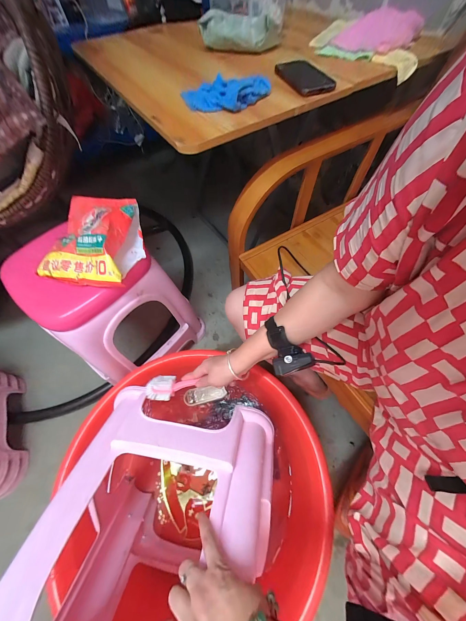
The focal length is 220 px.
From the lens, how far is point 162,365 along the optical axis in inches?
26.25

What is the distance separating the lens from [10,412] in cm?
78.1

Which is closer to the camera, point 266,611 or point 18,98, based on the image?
point 266,611

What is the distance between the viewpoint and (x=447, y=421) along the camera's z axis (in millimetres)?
243

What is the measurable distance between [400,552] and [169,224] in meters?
1.302

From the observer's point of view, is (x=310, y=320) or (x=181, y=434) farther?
(x=181, y=434)

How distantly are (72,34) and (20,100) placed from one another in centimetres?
117.1

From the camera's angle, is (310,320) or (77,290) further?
(77,290)

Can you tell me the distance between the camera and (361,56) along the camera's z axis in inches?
21.10

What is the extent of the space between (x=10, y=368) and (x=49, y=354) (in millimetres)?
167

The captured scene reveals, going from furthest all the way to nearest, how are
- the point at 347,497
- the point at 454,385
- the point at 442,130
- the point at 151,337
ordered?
the point at 151,337 > the point at 347,497 > the point at 454,385 > the point at 442,130

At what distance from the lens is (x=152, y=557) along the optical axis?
553 mm

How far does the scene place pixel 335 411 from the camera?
79.2 cm

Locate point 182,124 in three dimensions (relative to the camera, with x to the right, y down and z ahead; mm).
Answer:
(-95, -352, 423)

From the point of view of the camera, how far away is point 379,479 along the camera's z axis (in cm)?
39.0

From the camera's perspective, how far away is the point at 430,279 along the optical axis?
0.201 metres

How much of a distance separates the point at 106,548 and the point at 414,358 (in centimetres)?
74.9

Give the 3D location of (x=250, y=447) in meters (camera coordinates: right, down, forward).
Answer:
(0.037, 0.284, 0.466)

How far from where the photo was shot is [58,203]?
1.174 metres

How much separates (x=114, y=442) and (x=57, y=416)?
21.28 inches

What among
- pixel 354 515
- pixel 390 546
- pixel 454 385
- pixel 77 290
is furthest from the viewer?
pixel 77 290

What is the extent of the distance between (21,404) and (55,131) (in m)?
0.879

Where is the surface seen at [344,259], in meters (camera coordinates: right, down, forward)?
(0.148, -0.068, 0.299)
